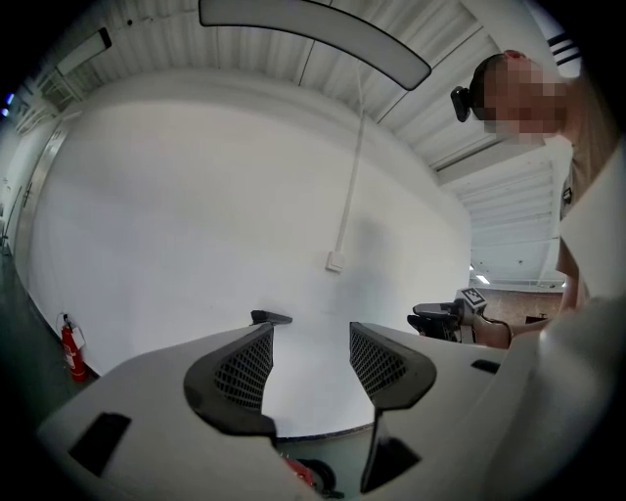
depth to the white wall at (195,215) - 58 cm
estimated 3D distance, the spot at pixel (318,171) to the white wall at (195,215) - 70 cm
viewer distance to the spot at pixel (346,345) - 75 cm
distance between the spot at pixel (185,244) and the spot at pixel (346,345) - 99 cm
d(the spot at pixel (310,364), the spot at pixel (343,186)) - 104 cm
